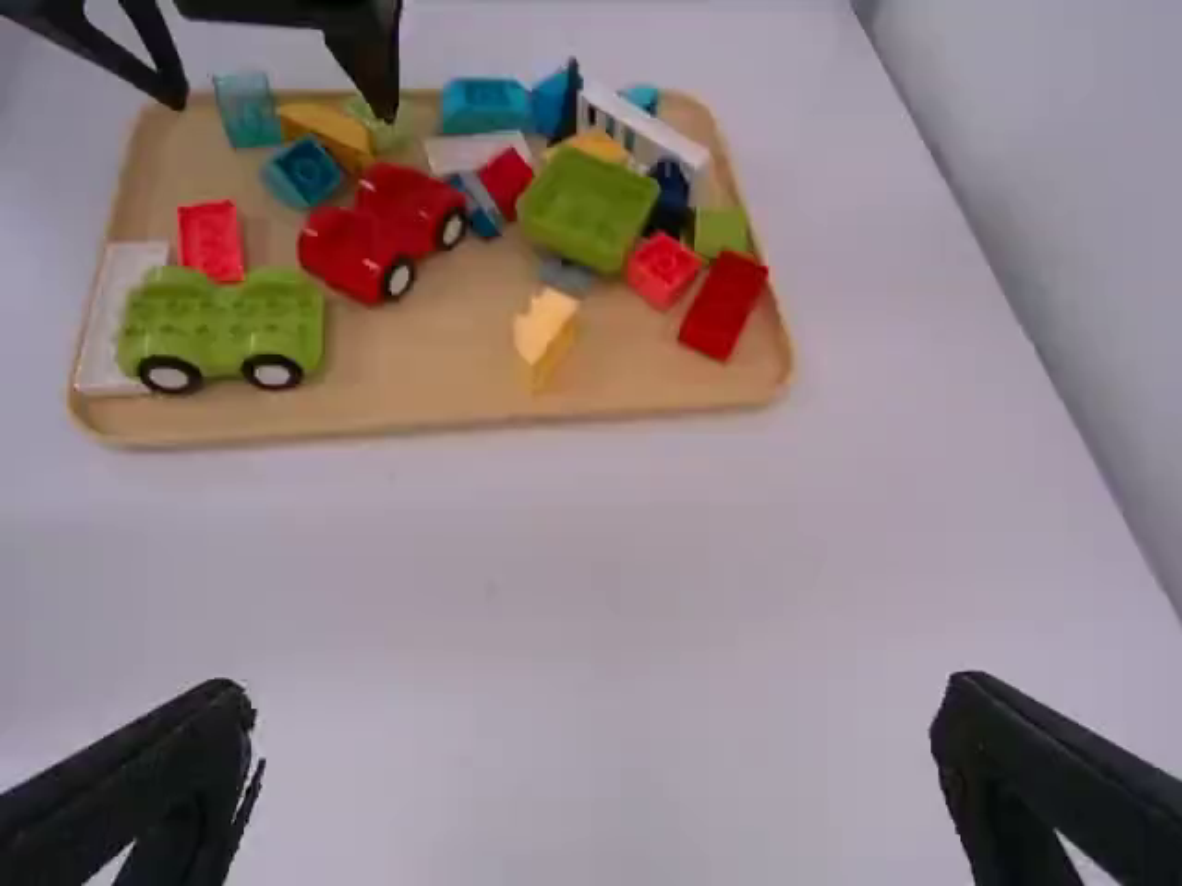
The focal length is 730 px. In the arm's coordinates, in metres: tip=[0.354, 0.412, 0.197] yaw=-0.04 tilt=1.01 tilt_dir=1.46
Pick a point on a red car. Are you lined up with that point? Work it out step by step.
Red car: at (362, 250)
Where the gripper would land if lowered vertically: (533, 835)
Gap right in the image ≈ -0.105 m
Gap up in the image ≈ 0.279 m
Image right, in the arm's axes = (cos(yaw), sin(yaw)) = (cos(-0.04), sin(-0.04)) = (0.999, -0.040)
Image up, in the arm's axes = (-sin(yaw), cos(yaw)) = (0.040, 0.999)
Move = gap right × image right + gap up × image up = -0.105 × (0.999, -0.040) + 0.279 × (0.040, 0.999) = (-0.094, 0.283) m
Target = tip + move = (0.354, 0.412) + (-0.094, 0.283) = (0.260, 0.695) m
Length of the move = √((-0.094)² + 0.283²) = 0.298 m
Lined up (within 0.02 m)? 0.298 ≥ 0.02, so no
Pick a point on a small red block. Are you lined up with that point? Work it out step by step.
Small red block: at (715, 318)
Where the gripper would land if lowered vertically: (533, 835)
Gap right in the image ≈ 0.090 m
Gap up in the image ≈ 0.256 m
Image right, in the arm's axes = (cos(yaw), sin(yaw)) = (cos(-0.04), sin(-0.04)) = (0.999, -0.040)
Image up, in the arm's axes = (-sin(yaw), cos(yaw)) = (0.040, 0.999)
Move = gap right × image right + gap up × image up = 0.090 × (0.999, -0.040) + 0.256 × (0.040, 0.999) = (0.100, 0.252) m
Target = tip + move = (0.354, 0.412) + (0.100, 0.252) = (0.454, 0.664) m
Length of the move = √(0.100² + 0.252²) = 0.271 m
Lined up (within 0.02 m)? 0.271 ≥ 0.02, so no
